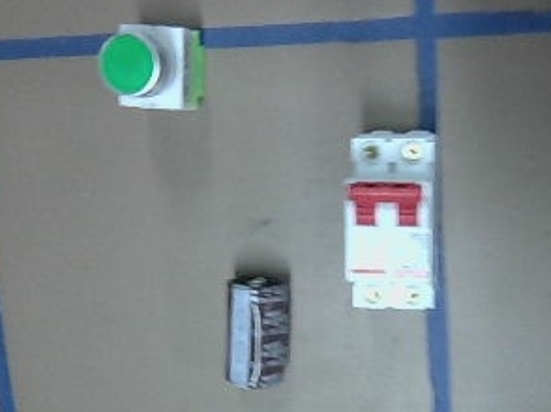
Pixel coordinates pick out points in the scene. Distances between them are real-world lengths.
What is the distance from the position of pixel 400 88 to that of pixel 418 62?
1.5cm

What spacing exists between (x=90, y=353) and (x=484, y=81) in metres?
0.246

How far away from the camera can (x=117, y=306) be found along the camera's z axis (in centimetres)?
46.0

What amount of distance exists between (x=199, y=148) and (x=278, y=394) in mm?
132

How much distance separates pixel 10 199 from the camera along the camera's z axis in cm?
46.5

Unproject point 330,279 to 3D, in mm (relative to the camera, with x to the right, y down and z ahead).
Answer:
(28, 37, 434)

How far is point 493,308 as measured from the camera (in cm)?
41.9

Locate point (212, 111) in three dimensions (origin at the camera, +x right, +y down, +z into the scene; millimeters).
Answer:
(-30, -46, 437)

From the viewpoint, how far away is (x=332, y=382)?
1.446ft

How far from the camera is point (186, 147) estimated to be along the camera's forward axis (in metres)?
0.442

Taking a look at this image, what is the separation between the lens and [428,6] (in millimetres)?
409

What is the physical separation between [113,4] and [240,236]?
12.8 cm

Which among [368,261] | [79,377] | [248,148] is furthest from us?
[79,377]

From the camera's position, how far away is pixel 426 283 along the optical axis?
14.03 inches

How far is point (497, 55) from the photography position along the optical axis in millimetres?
405

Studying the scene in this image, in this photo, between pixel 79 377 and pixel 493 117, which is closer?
pixel 493 117

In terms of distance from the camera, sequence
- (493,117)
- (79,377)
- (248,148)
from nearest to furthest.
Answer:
1. (493,117)
2. (248,148)
3. (79,377)

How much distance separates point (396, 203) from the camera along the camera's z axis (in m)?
0.353

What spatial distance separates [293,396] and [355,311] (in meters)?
0.057

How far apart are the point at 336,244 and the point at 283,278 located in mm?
32

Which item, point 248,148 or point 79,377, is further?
point 79,377

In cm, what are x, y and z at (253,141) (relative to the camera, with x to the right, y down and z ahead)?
(-1.0, -3.1, 43.4)

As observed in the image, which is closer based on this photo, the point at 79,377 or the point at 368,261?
the point at 368,261
